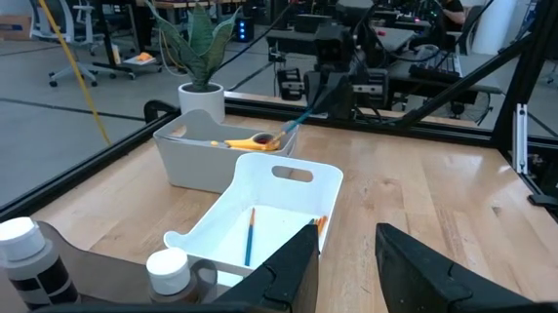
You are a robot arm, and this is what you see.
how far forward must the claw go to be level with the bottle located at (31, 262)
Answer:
The remaining forward travel before the fingers are even with the bottle located at (31, 262) is 11.2 centimetres.
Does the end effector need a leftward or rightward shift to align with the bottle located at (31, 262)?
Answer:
In this image, the bottle located at (31, 262) sits on the gripper's left.
